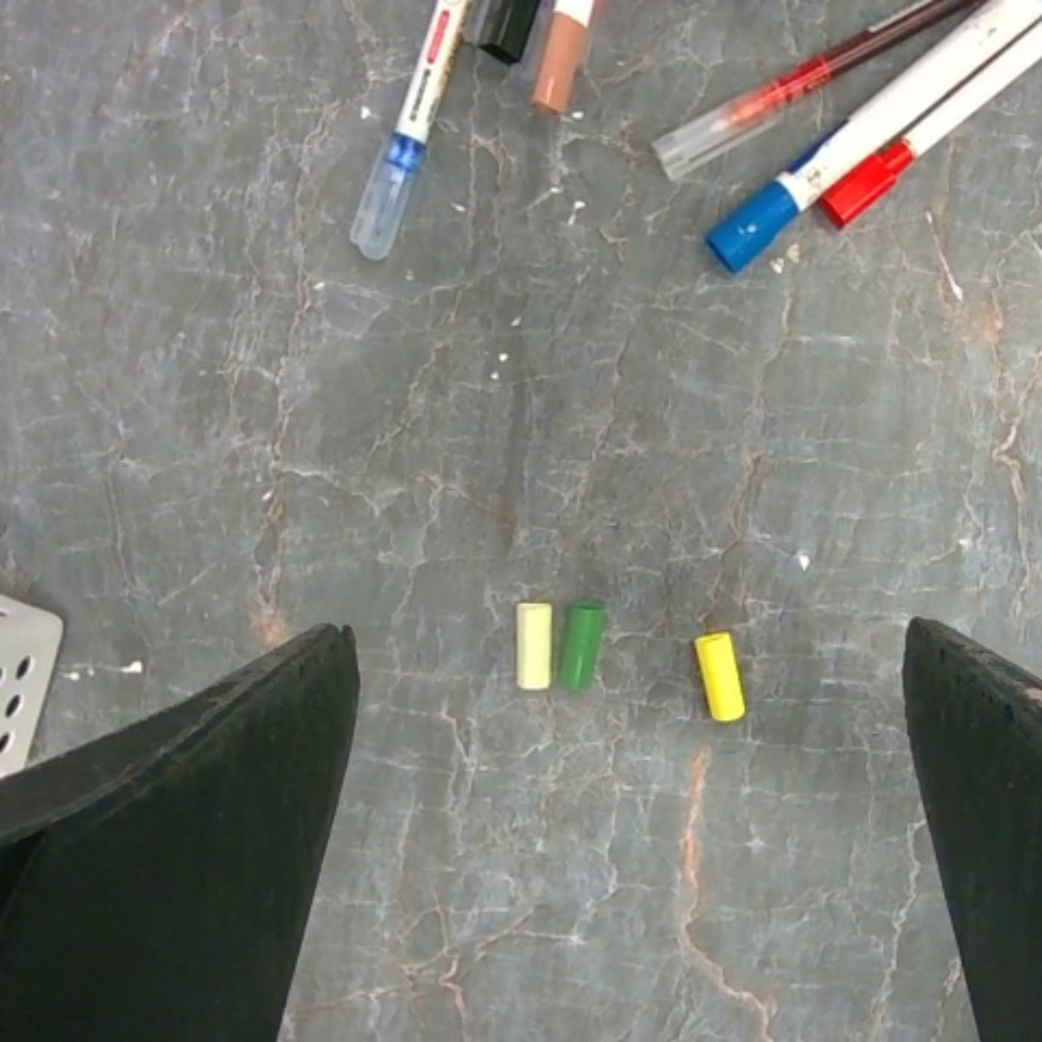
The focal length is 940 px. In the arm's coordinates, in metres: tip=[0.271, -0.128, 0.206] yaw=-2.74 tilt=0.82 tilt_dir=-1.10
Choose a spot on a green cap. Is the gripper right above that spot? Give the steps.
Green cap: pixel (580, 641)
Spot straight below the gripper: (671, 541)
Error right in the image ≈ -0.032 m
Error up in the image ≈ -0.035 m
Image right, in the arm's axes = (cos(yaw), sin(yaw)) = (cos(-2.74), sin(-2.74)) = (-0.920, -0.391)
Image up, in the arm's axes = (-sin(yaw), cos(yaw)) = (0.391, -0.920)
Move = error right × image right + error up × image up = -0.032 × (-0.920, -0.391) + (-0.035) × (0.391, -0.920) = (0.016, 0.045) m
New position = tip + move = (0.271, -0.128) + (0.016, 0.045) = (0.287, -0.083) m
Distance to move = √(0.016² + 0.045²) = 0.048 m
Lined up (within 0.02 m)? 0.048 ≥ 0.02, so no
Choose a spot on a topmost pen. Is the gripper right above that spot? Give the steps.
Topmost pen: pixel (689, 146)
Spot straight below the gripper: (671, 541)
Error right in the image ≈ 0.007 m
Error up in the image ≈ 0.138 m
Image right, in the arm's axes = (cos(yaw), sin(yaw)) = (cos(-2.74), sin(-2.74)) = (-0.920, -0.391)
Image up, in the arm's axes = (-sin(yaw), cos(yaw)) = (0.391, -0.920)
Move = error right × image right + error up × image up = 0.007 × (-0.920, -0.391) + 0.138 × (0.391, -0.920) = (0.048, -0.130) m
New position = tip + move = (0.271, -0.128) + (0.048, -0.130) = (0.319, -0.258) m
Distance to move = √(0.048² + (-0.130)²) = 0.139 m
Lined up (within 0.02 m)? 0.139 ≥ 0.02, so no
